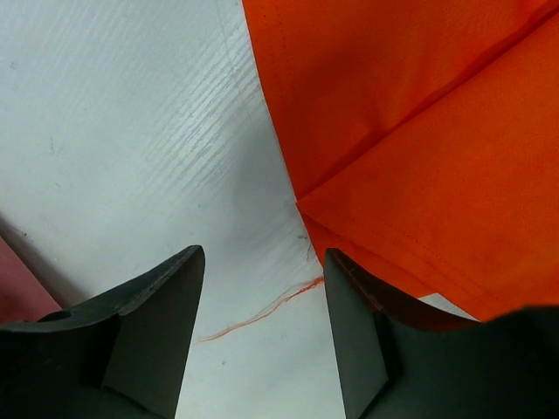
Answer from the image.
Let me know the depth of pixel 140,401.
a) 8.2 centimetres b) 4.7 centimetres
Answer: a
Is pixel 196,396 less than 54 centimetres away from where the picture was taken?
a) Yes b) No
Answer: a
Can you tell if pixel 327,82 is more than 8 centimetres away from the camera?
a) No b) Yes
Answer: b
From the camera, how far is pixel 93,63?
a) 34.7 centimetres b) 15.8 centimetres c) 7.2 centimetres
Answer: b
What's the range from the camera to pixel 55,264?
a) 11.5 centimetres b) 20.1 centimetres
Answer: b
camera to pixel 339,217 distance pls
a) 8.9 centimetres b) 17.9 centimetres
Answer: b
